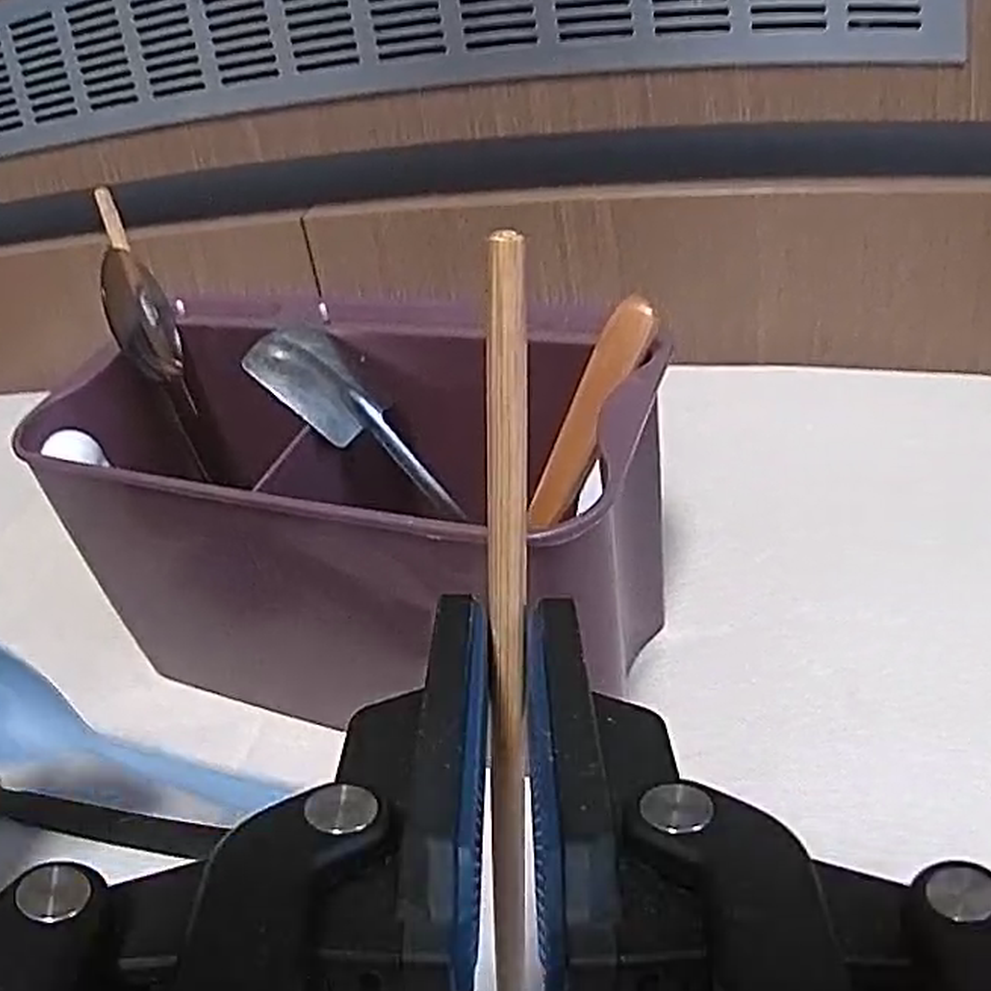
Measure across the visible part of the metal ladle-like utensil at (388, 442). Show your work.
True span ~ 8.1 cm
Edges: (266, 333), (462, 507)
Apparent span = sqrt((462 - 266)**2 + (507 - 333)**2) = 262 px
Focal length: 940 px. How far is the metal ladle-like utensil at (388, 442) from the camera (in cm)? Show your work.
Distance from the camera = focal length * true span / apparent span = 940 * 8.1 / 262 = 29.1 cm
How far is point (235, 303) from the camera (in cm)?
31.4
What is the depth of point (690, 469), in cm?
36.4
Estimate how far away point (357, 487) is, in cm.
28.5
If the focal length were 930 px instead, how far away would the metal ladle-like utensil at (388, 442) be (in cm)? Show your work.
Distance from the camera = focal length * true span / apparent span = 930 * 8.1 / 262 = 28.8 cm
